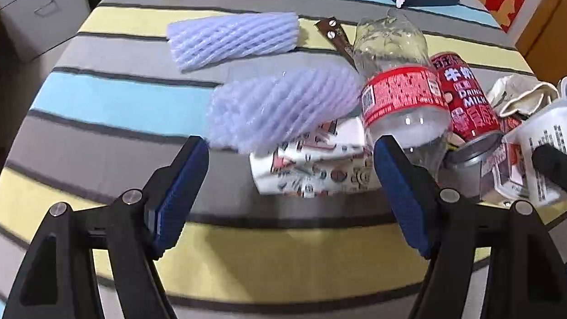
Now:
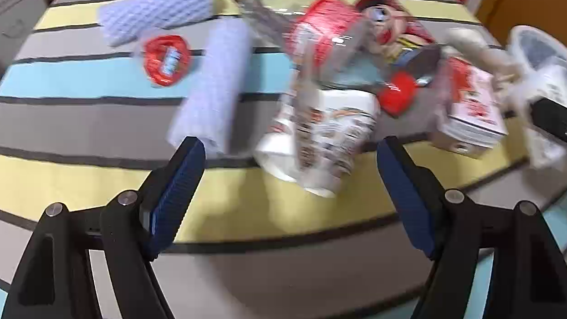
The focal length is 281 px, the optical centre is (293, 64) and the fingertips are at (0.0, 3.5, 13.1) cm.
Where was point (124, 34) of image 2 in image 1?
[198, 60]
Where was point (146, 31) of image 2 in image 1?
[223, 58]
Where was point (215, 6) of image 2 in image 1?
[298, 36]
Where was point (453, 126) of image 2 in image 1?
[505, 186]
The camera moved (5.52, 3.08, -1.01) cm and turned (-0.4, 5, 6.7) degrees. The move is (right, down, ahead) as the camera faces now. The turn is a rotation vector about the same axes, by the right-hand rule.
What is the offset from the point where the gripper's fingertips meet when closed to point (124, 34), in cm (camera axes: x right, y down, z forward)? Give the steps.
In image 1: (198, 60)
Lens distortion: too large to triangulate
Depth ≈ 20.9 cm
Right of the camera ≈ -14.5 cm
Down from the camera ≈ -2.6 cm
Offset = (right, down, depth) - fingertips = (-14.5, -2.6, 20.9) - (0.0, 3.5, 13.1) = (-14.5, -6.1, 7.8) cm
Between the fingers? no
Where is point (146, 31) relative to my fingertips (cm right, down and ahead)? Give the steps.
In image 1: (223, 58)
Lens distortion: too large to triangulate
Depth ≈ 22.0 cm
Right of the camera ≈ -12.8 cm
Down from the camera ≈ -2.9 cm
Offset = (right, down, depth) - fingertips = (-12.8, -2.9, 22.0) - (0.0, 3.5, 13.1) = (-12.8, -6.4, 8.9) cm
Between the fingers? no
